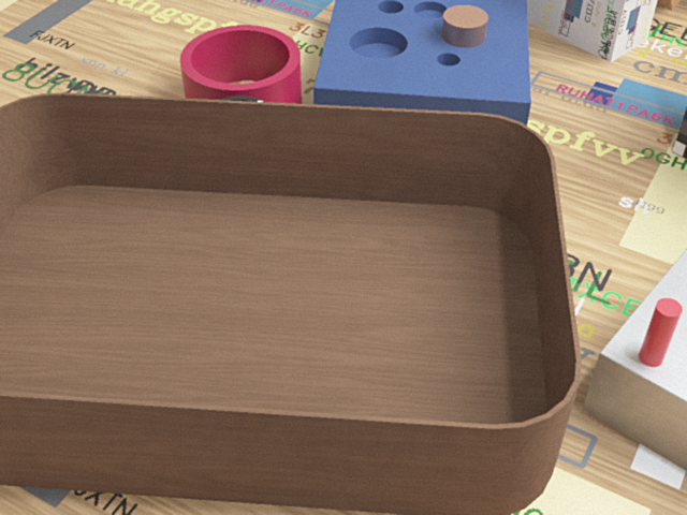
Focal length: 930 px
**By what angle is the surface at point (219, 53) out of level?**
Roughly 90 degrees

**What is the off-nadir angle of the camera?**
Roughly 46 degrees

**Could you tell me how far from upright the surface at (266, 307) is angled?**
Roughly 90 degrees

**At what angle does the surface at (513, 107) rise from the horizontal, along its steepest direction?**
Roughly 89 degrees

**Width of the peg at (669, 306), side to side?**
Roughly 0.013 metres

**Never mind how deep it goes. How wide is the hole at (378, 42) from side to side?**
Roughly 0.047 metres

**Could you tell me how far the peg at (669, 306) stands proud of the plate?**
Roughly 0.040 metres

